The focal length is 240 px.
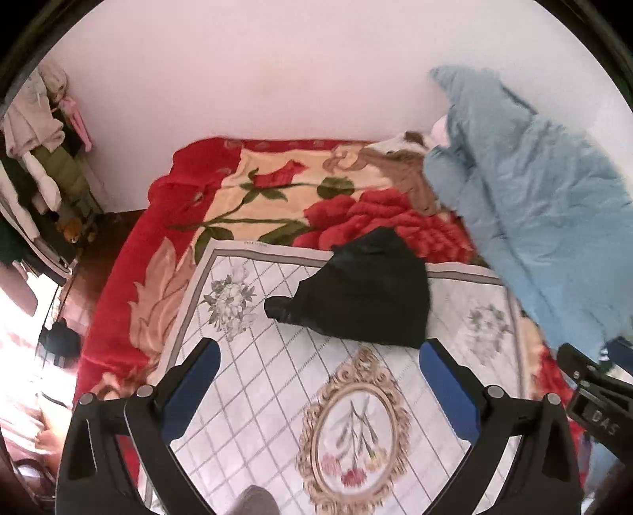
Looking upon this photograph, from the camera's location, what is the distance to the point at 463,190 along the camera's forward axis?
626mm

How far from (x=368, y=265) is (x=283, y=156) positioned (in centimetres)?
58.5

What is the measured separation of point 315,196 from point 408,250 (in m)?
0.325

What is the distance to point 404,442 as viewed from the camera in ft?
1.246

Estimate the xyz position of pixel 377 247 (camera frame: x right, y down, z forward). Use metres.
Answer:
(0.131, -0.048, 0.541)

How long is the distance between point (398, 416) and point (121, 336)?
68.3cm

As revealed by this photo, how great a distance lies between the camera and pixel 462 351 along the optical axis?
0.484 meters

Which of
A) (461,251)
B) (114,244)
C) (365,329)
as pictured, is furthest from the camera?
(114,244)

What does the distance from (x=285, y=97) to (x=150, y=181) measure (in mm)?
965

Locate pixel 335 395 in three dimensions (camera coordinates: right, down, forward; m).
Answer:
(0.031, 0.256, 0.438)

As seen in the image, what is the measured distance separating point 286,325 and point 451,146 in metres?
0.755

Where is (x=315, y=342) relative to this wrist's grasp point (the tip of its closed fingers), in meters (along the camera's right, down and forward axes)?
(-0.010, 0.123, 0.371)

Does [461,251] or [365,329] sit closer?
[365,329]

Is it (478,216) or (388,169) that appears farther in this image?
(388,169)

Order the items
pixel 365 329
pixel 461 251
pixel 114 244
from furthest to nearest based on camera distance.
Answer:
pixel 114 244, pixel 461 251, pixel 365 329

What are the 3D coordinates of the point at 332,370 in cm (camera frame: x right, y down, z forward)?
(2.6, 21.0, 46.9)

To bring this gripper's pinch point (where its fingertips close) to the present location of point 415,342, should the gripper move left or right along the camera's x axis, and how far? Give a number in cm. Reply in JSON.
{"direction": "right", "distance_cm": 20.7}

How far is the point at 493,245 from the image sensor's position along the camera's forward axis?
0.569 meters

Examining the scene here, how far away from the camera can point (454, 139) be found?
64.1cm

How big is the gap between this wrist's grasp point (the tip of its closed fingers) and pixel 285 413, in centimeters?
38.1

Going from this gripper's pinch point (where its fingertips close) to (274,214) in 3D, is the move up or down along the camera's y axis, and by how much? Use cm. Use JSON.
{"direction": "up", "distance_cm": 18.6}

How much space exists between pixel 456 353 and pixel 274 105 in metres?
1.063

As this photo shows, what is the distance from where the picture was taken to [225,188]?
753 millimetres

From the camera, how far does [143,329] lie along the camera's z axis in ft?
1.551

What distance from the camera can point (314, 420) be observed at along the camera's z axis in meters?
0.407

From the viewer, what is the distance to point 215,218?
26.63 inches
